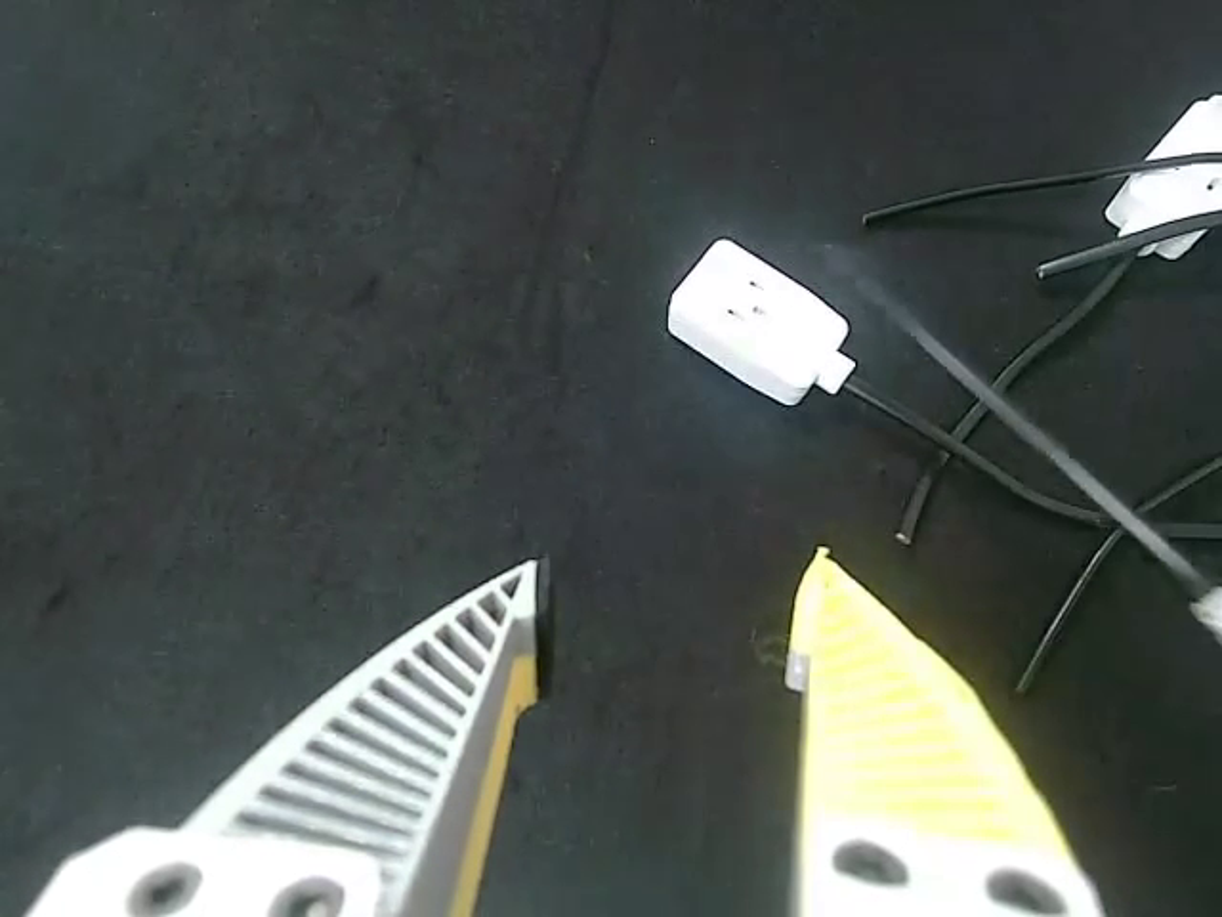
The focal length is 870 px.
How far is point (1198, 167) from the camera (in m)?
0.270
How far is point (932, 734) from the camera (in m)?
0.092
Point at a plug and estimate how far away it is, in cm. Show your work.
Location: (739, 314)
Edge pixels: (688, 277), (844, 381)
Size in pixels = √((844 - 688)² + (381 - 277)²) = 187 px
Physical size ≈ 5.5 cm
Depth = focal length × physical size / size in pixels = 870 × 5.5 / 187 = 25.6 cm
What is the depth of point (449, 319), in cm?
27.9
